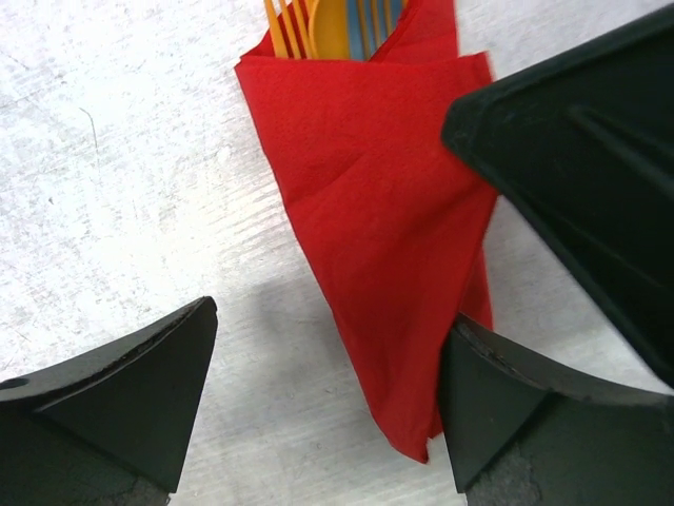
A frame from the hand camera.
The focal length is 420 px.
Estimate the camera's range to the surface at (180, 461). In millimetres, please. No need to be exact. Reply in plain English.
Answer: Its depth is about 115 millimeters.
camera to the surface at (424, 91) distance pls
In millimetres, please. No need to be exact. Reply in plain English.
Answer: Around 118 millimeters.
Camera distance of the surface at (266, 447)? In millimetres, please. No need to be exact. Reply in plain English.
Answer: The camera is 187 millimeters from the surface at (266, 447).
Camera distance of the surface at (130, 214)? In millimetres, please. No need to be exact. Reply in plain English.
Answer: Maybe 182 millimeters.
